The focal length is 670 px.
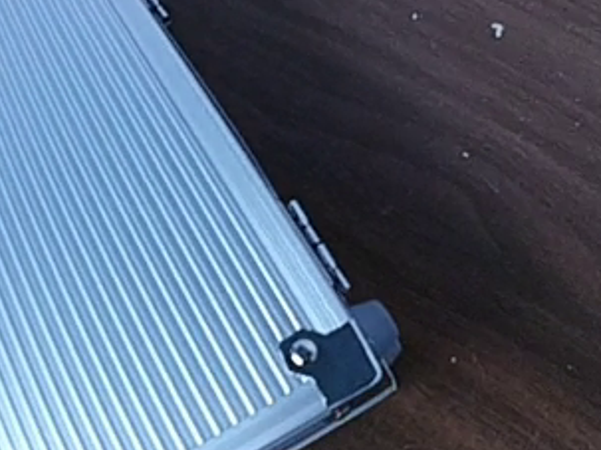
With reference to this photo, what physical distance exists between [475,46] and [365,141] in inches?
2.25

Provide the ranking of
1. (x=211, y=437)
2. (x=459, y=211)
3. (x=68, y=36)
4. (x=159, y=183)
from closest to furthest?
(x=211, y=437)
(x=159, y=183)
(x=68, y=36)
(x=459, y=211)

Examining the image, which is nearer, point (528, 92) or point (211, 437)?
point (211, 437)

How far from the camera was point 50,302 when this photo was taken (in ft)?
0.551

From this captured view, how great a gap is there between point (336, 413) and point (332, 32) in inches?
6.12

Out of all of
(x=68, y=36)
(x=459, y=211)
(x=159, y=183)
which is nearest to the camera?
(x=159, y=183)

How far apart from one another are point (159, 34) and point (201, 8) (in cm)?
8.7

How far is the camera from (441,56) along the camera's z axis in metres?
0.244

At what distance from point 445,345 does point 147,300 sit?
9.9 cm

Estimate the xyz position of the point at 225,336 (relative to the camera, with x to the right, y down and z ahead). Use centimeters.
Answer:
(-1.8, 2.6, 15.8)

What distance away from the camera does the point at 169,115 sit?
17.9 cm

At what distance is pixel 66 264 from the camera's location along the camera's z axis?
170mm

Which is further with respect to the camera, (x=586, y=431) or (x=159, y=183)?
(x=586, y=431)

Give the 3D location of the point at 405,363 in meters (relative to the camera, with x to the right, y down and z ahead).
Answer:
(0.034, 0.044, 0.212)

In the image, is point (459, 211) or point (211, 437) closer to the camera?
point (211, 437)

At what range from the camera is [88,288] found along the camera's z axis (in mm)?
167

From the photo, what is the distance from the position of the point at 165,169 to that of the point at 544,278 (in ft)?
0.415

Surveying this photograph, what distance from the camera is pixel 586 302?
208mm

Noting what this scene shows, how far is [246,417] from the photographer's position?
0.495ft

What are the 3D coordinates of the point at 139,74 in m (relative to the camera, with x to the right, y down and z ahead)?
(-0.045, -0.043, 0.185)

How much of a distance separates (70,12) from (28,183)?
0.193 feet

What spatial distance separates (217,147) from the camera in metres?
0.173

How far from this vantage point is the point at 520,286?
213mm
